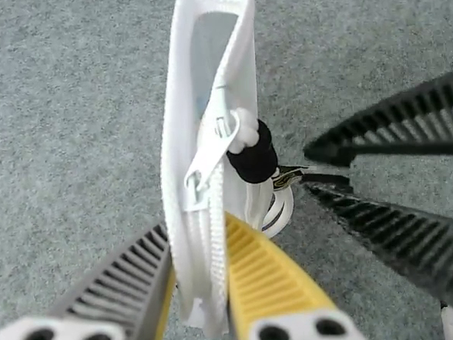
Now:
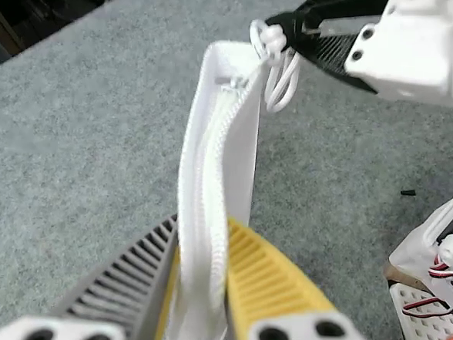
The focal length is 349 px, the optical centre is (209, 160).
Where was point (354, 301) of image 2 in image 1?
[396, 318]
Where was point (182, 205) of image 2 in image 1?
on the gripper
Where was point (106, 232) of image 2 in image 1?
[128, 201]
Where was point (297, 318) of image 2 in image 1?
on the gripper
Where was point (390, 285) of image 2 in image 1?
[441, 307]
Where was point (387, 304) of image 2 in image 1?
[434, 328]
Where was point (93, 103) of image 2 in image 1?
[122, 44]
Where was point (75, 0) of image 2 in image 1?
out of view
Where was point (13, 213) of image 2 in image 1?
[28, 165]
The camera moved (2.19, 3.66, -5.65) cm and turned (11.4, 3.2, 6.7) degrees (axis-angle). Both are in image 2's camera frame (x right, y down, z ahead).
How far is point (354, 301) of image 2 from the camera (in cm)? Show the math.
Same point in image 1: (396, 318)
Lens distortion: small
Without the rotation = (396, 318) rotated by (-11.4, -3.2, -6.7) degrees = (413, 379)
Disparity in y = 379 - 301 = 78 px
Pixels from centre = 379 - 160 = 219 px
Depth = (focal length * move down - pixels from centre * move ahead) / disparity = (349 * 3.66 - 219 * (-5.65)) / 78 = (1277.34 - (-1237.35)) / 78 = 2514.69 / 78 = 32.2 cm
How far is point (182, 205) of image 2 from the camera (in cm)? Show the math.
Same point in image 1: it moves with the camera, so can't triangulate
Depth: about 10.3 cm
